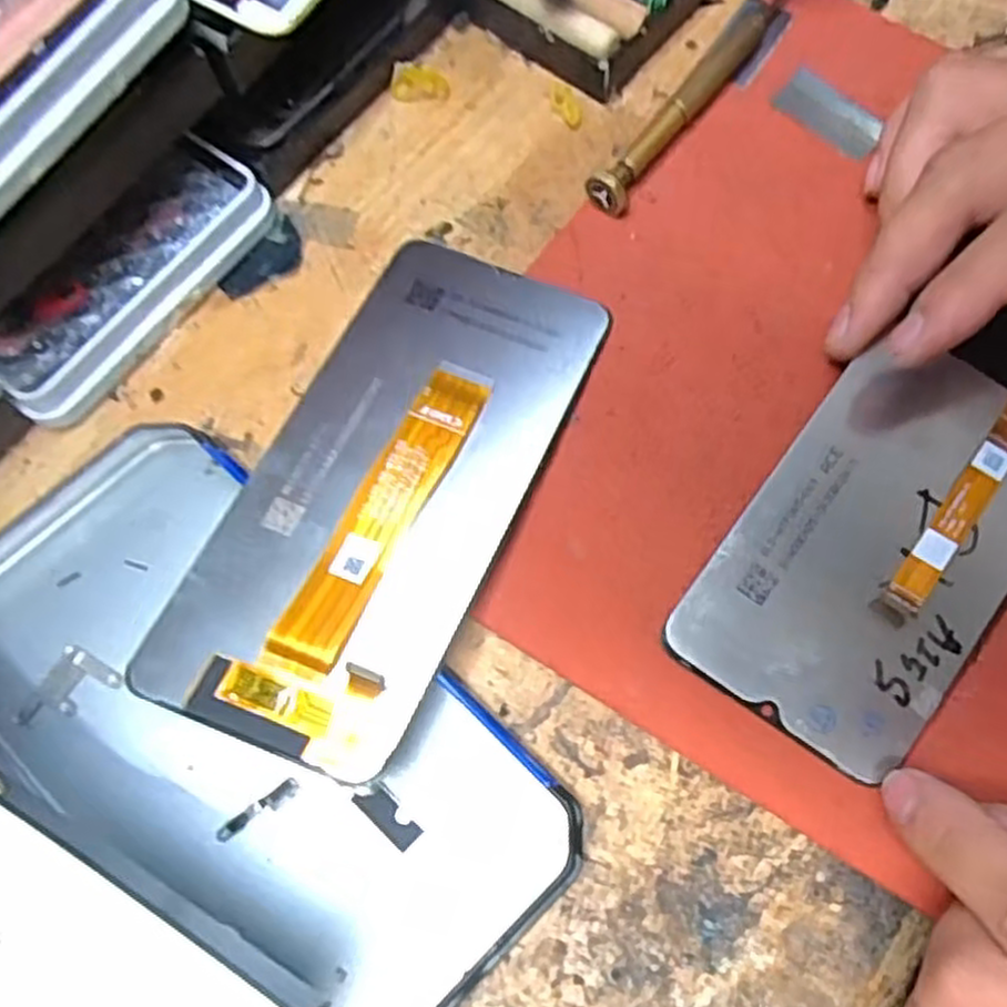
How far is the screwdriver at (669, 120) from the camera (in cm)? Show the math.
Opposite edges: (766, 0), (597, 207)
True span parallel to the image plane ≈ 8.7 cm
Apparent span = √((766 − 597)² + (207 − 0)²) = 267 px
Focal length ≈ 850 px
Depth = focal length × true span / apparent span = 850 × 8.7 / 267 = 27.7 cm
